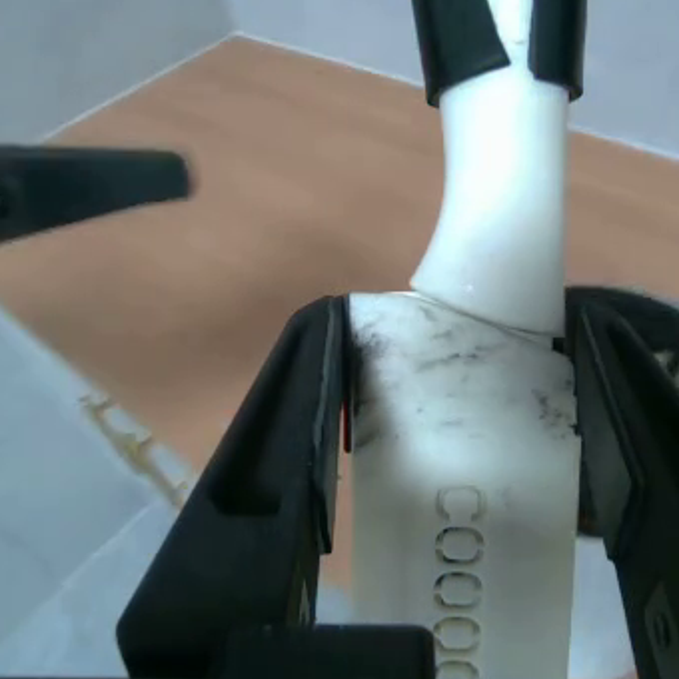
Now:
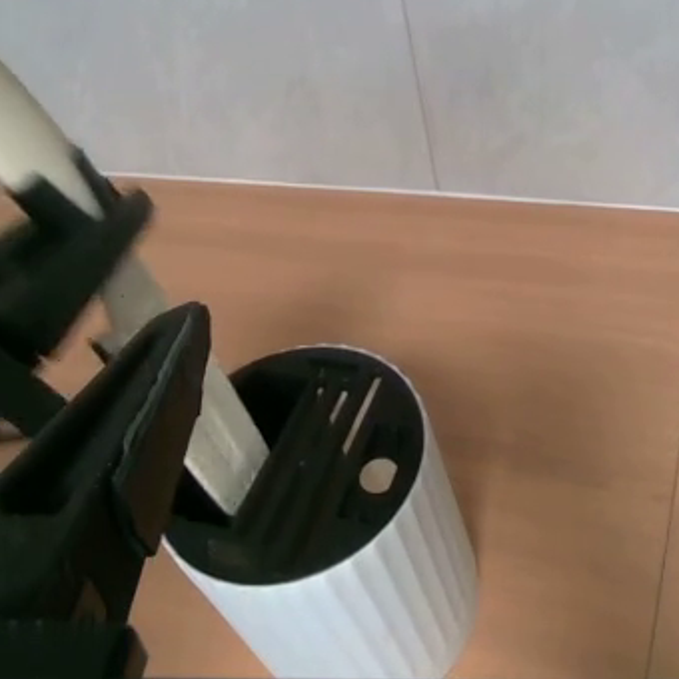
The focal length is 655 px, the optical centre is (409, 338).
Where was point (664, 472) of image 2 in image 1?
out of view
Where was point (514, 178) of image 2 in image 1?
out of view
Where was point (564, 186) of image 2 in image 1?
out of view
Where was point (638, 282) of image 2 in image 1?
out of view
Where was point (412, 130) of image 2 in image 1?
out of view
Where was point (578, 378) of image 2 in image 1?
out of view
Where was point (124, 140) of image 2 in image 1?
[362, 28]
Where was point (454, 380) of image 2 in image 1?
out of view
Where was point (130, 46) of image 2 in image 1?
out of view
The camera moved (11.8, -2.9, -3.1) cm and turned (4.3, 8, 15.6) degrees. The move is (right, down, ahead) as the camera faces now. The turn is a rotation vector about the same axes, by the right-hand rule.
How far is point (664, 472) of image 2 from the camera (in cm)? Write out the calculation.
In image 1: out of view, so can't triangulate
Estimated depth ≈ 52.0 cm
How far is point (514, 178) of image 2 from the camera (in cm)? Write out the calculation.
In image 1: out of view, so can't triangulate
Estimated depth ≈ 75.2 cm
